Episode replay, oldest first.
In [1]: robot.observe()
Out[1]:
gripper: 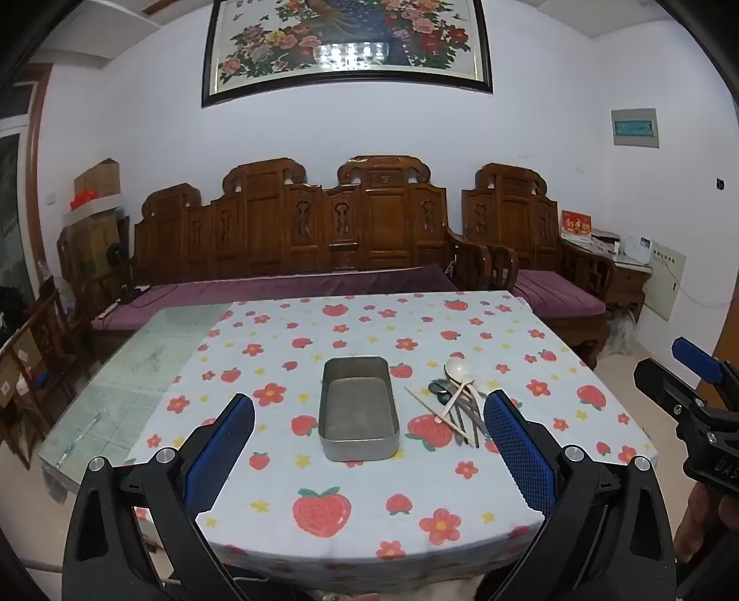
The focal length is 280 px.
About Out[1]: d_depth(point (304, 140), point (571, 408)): 93 centimeters
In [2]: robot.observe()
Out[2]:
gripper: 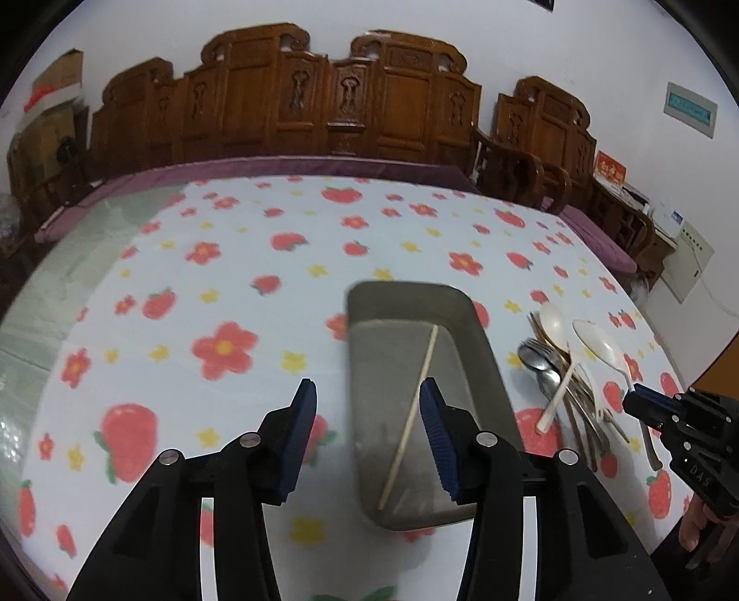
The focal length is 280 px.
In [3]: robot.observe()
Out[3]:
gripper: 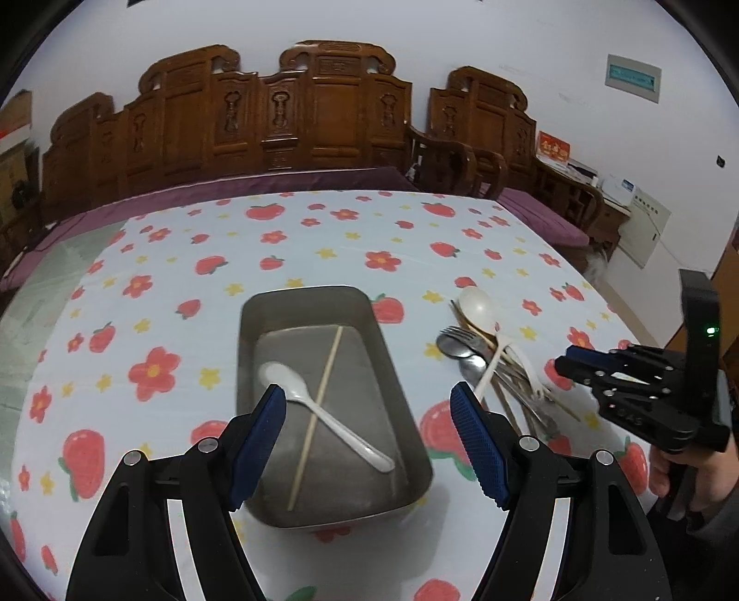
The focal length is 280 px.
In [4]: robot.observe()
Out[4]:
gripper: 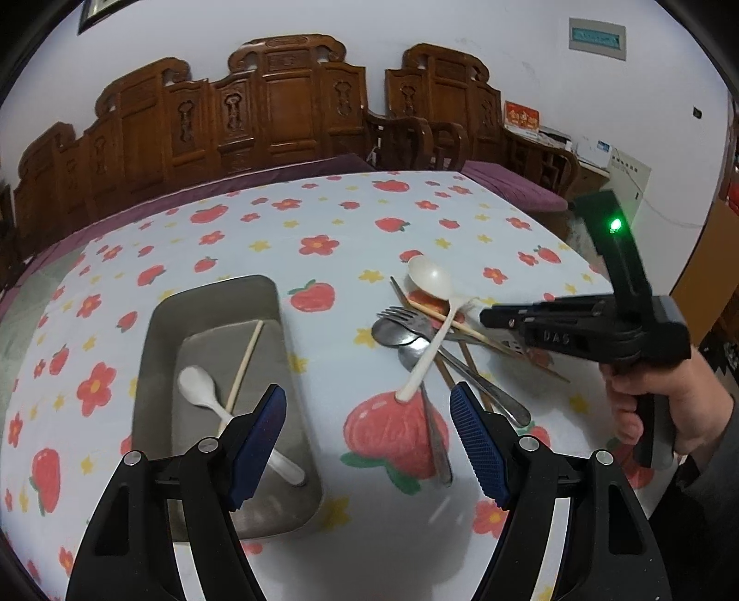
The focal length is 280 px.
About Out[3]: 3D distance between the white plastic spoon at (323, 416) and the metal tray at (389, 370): 7 centimeters
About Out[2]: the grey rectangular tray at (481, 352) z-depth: 24 centimeters
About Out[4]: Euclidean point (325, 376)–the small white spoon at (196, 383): 11 centimeters
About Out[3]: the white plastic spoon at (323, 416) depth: 22 centimeters
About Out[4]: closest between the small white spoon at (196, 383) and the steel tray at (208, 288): the small white spoon
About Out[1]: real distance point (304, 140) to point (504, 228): 130 centimeters
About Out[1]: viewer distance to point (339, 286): 135 centimeters
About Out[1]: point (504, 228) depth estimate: 154 centimeters
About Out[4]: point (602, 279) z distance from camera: 37 centimeters
